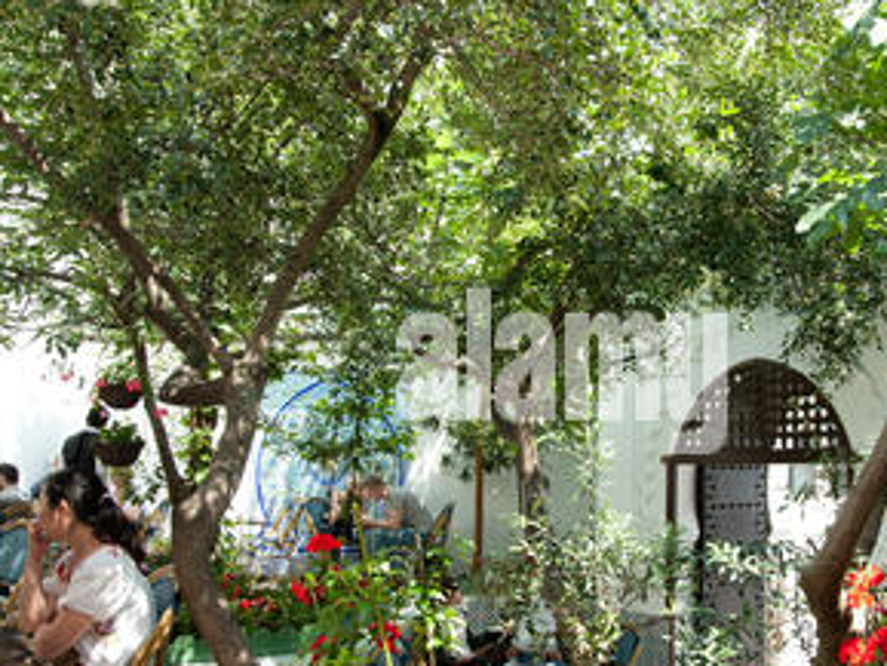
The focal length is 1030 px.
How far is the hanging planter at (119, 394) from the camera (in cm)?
765.2
